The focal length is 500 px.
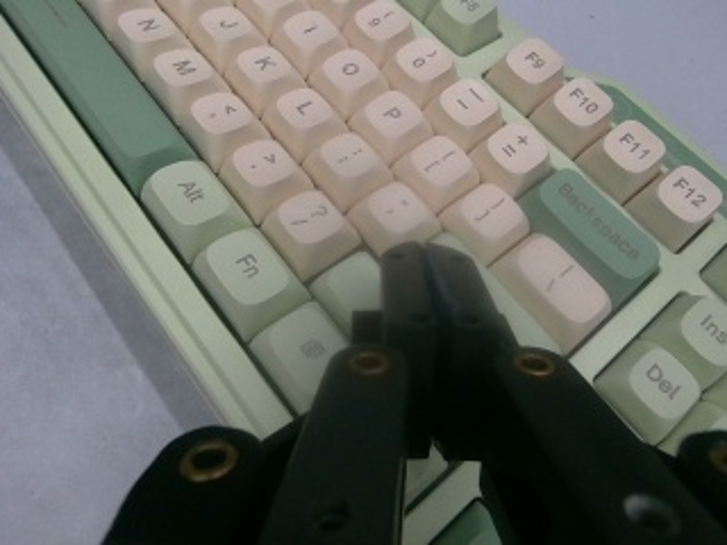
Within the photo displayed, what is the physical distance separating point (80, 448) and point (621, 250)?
13.5 centimetres

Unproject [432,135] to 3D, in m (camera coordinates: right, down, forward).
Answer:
(0.019, -0.038, 0.135)

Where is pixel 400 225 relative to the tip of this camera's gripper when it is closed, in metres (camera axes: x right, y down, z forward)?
(-0.004, -0.018, 0.005)

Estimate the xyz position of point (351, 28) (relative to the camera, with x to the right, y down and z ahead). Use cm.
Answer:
(-0.4, -7.2, 14.6)

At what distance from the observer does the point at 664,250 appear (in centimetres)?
12.8

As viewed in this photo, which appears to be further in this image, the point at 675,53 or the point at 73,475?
the point at 675,53

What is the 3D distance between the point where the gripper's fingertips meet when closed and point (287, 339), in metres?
0.031

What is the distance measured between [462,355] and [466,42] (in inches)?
4.46

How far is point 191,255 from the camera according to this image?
11.3 centimetres

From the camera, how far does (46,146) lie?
0.127 meters

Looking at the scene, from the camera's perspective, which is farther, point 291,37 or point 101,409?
point 291,37

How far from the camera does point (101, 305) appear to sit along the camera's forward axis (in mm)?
129

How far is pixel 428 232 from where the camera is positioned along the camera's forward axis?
120 millimetres

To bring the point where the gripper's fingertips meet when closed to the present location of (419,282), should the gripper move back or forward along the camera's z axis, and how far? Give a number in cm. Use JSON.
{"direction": "back", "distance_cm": 2.5}

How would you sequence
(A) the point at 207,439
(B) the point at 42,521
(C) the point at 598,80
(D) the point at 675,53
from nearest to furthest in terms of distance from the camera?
1. (A) the point at 207,439
2. (B) the point at 42,521
3. (C) the point at 598,80
4. (D) the point at 675,53

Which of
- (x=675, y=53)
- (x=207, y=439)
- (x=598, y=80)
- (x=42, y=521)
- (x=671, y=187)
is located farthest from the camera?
(x=675, y=53)

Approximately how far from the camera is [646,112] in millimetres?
151

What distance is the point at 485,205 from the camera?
123 mm

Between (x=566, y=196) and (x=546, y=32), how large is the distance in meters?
0.130

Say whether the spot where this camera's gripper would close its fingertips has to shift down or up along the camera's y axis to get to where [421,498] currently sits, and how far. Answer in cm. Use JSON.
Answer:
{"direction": "down", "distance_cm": 3.6}

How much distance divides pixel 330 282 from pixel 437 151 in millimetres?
47

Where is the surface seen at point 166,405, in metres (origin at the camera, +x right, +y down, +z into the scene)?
(-0.047, 0.032, 0.120)

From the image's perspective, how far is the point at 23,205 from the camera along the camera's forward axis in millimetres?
139

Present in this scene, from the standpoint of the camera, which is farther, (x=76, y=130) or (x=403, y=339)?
(x=76, y=130)

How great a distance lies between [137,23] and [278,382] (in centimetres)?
10.7

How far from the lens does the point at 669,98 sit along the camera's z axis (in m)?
0.207

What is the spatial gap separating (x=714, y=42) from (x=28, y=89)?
0.286 m
